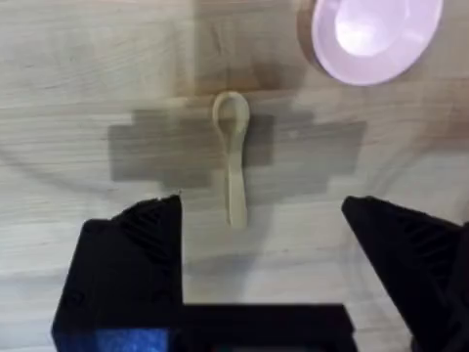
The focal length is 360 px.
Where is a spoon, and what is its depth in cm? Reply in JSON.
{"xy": [232, 137], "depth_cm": 25.0}
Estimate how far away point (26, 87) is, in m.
0.23
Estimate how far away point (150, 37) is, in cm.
22.1
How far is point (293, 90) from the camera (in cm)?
24.3
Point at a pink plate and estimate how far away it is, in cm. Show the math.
Position in the image: (371, 33)
Opposite edges: (314, 43), (428, 43)
Span in pixels = 428 - 314 = 114 px
Actual span ~ 7.4 cm
Depth = focal length * actual span / span in pixels = 360 * 7.4 / 114 = 23.4 cm
